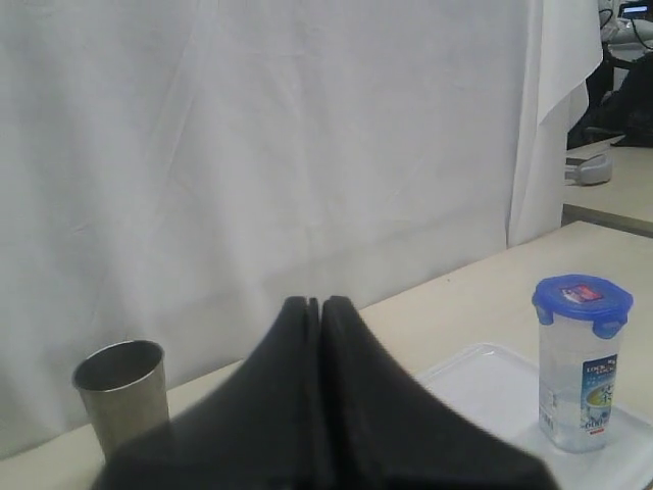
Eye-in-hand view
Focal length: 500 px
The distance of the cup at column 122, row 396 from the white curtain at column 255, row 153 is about 35.6 centimetres.
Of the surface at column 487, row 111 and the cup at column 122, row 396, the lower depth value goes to the cup at column 122, row 396.
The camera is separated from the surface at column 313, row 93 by 73.4 centimetres.
